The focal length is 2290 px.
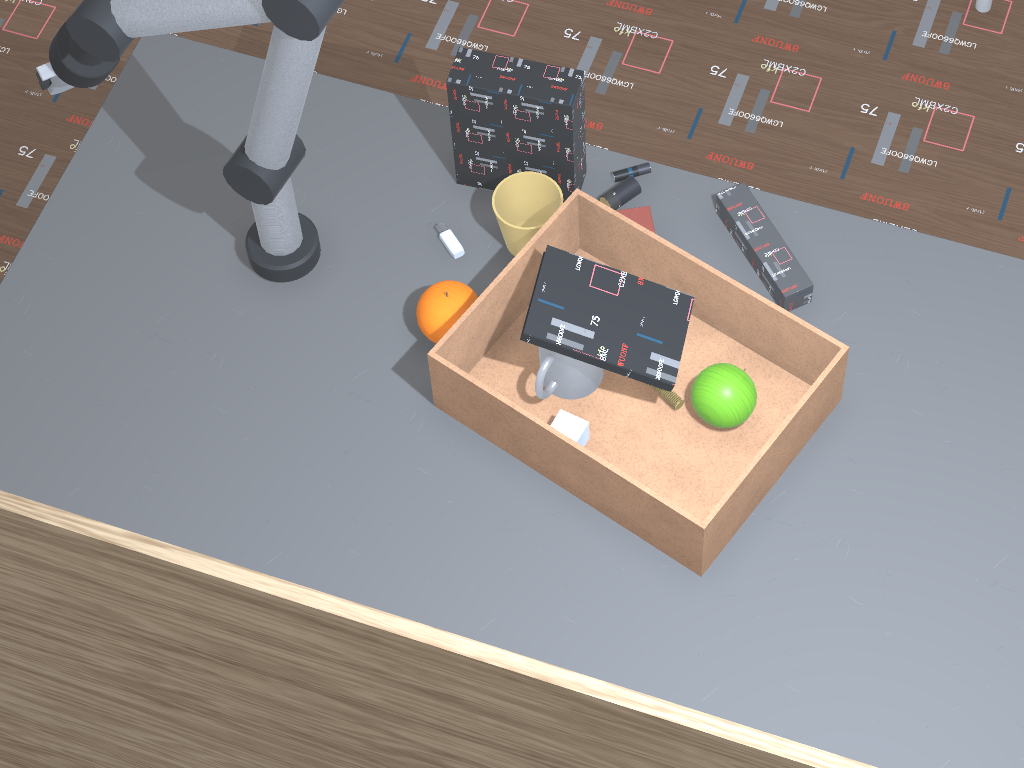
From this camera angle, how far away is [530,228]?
2.858 meters

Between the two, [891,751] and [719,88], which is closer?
[891,751]

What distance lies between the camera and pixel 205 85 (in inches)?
122.48

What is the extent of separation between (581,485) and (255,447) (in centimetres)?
40.9

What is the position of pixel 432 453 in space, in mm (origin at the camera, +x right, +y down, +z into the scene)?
(-97, 85, 2796)

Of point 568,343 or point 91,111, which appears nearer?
point 568,343

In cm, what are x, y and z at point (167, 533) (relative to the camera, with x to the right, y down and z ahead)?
(-41.3, 17.9, 275.3)

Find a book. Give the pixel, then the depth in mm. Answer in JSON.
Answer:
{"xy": [608, 318], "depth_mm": 2733}

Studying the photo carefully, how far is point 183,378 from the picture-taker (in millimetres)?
2867

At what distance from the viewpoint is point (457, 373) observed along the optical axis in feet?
8.902

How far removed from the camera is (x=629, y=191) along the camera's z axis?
2.961 m

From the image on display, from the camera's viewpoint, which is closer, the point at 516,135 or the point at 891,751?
the point at 891,751

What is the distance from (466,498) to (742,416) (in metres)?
0.346

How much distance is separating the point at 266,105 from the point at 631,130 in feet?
4.946

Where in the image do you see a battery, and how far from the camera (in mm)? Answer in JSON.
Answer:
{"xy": [621, 193], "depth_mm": 2957}

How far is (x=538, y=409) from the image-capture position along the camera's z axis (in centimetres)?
281.8

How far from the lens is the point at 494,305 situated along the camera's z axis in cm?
280.5

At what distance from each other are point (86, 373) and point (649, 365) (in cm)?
71.5

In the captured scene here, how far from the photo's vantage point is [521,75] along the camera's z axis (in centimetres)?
282.6
